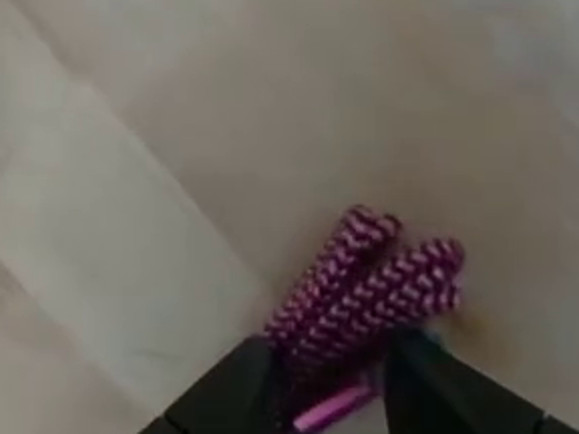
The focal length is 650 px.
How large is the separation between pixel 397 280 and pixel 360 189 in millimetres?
17

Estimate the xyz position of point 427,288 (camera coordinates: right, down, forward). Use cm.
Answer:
(2.2, 1.2, 10.6)

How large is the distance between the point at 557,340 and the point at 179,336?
72 mm

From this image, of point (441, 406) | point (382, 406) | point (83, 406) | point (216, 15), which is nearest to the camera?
point (441, 406)

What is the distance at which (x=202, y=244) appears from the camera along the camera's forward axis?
0.405 feet

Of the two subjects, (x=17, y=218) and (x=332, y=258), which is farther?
(x=17, y=218)

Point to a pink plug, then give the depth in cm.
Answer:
(332, 410), 11.7 cm

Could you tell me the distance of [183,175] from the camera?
119mm

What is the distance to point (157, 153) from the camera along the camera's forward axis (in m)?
0.118

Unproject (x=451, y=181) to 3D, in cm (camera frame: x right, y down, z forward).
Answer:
(2.6, -0.6, 10.7)

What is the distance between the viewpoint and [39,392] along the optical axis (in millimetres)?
151

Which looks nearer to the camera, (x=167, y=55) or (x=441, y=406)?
(x=441, y=406)

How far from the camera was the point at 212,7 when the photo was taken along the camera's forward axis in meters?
0.106

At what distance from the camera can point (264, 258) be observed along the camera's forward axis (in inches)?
4.78

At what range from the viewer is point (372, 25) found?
10.1cm

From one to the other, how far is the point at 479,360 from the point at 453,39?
57 mm

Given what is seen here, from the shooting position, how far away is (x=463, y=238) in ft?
0.362
